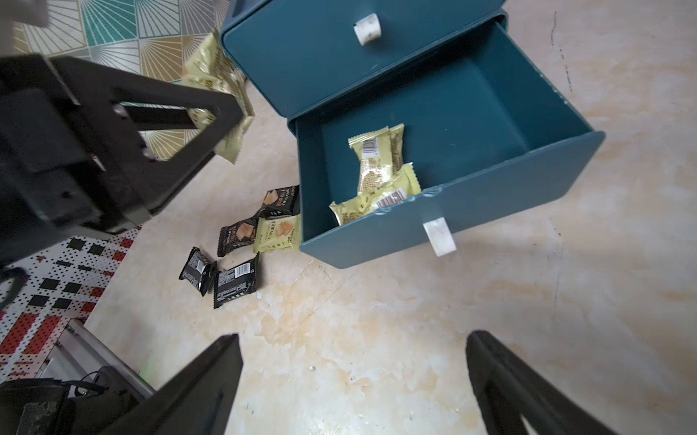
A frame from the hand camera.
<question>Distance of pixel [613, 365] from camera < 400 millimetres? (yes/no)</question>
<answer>Yes.</answer>
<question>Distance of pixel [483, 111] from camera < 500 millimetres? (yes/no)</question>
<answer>Yes.</answer>
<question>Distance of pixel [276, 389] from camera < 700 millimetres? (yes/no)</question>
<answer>Yes.</answer>
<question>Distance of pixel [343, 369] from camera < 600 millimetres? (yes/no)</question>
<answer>Yes.</answer>
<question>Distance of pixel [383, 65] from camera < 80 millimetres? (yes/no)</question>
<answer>No.</answer>
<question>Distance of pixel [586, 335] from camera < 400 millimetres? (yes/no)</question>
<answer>Yes.</answer>
